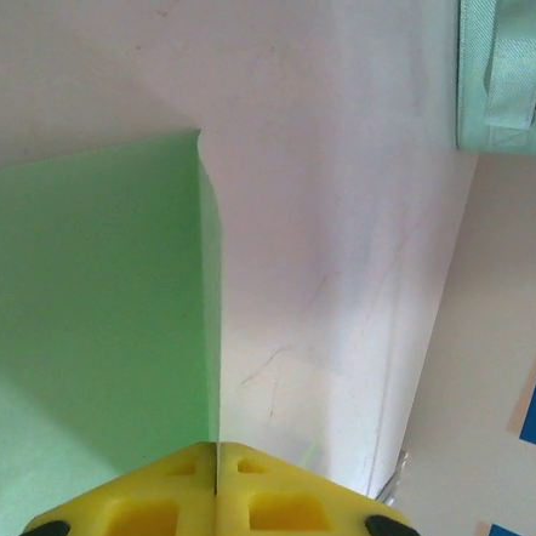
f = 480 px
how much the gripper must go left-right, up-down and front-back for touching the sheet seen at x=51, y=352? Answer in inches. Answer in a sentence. The gripper-frame move from the fingertips to the sheet seen at x=51, y=352 is 1.6 inches left, 0.3 inches up and 1.2 inches forward.
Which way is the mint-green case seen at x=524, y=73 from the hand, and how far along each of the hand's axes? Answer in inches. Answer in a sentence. Your fingertips get to the mint-green case seen at x=524, y=73 if you move the hand 9.0 inches right, 2.6 inches up and 12.4 inches forward.
